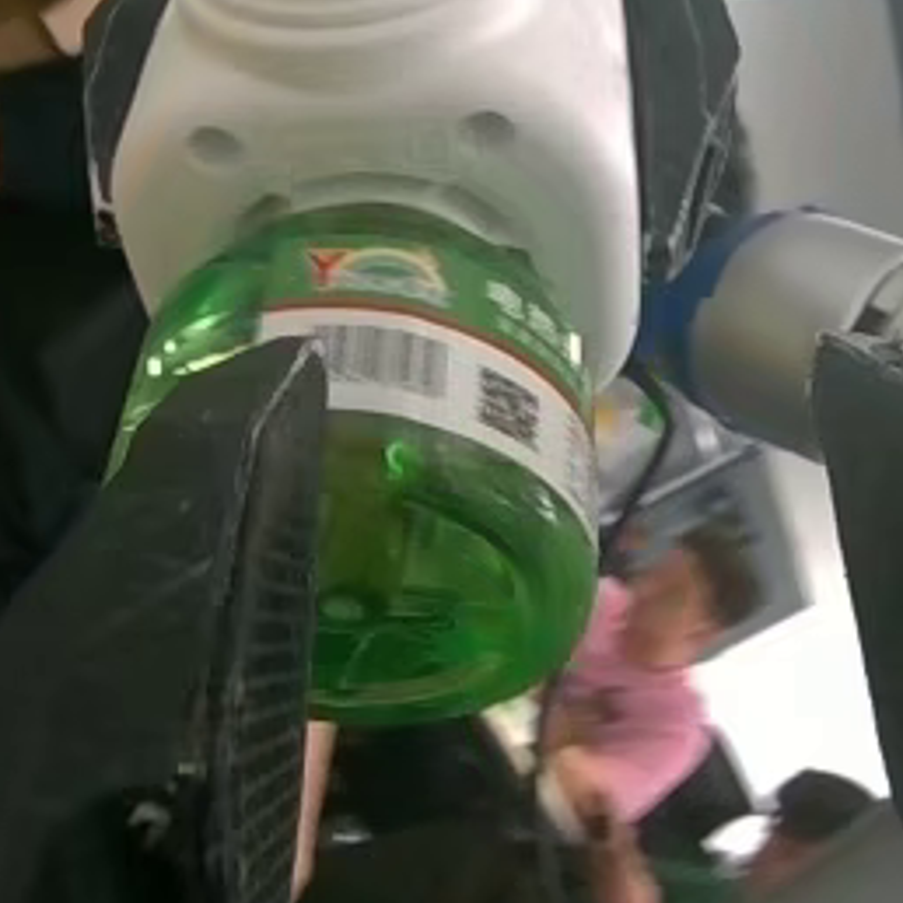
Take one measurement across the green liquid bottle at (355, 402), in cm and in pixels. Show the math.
Real size: about 4.4 cm
Endpoints: (236, 247), (558, 666)
Apparent size = sqrt((558 - 236)^2 + (666 - 247)^2) = 528 px
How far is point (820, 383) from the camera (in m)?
0.10
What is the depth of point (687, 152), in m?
0.16
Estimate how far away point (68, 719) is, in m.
0.06
